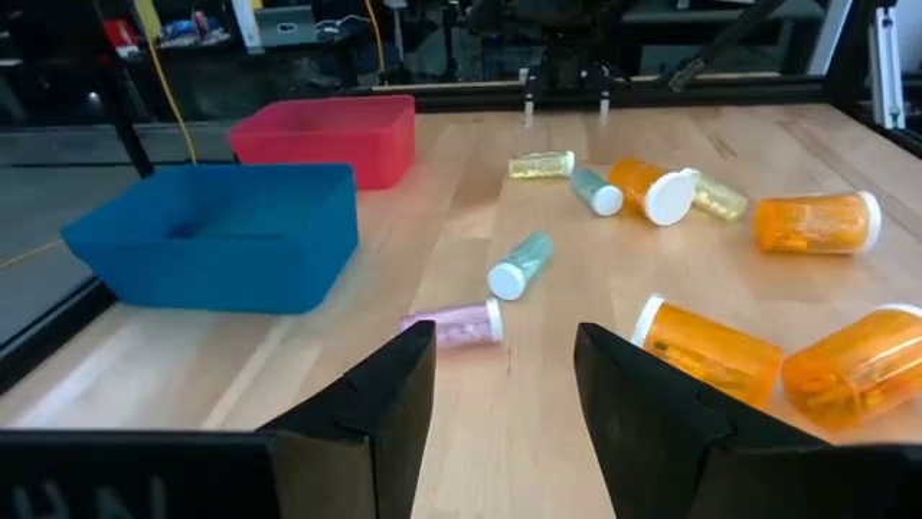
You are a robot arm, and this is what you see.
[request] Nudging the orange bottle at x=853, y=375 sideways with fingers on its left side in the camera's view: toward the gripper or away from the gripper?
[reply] away from the gripper
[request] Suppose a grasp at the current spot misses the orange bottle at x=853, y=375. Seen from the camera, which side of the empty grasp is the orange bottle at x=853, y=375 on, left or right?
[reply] right
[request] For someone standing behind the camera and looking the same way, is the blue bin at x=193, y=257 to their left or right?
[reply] left
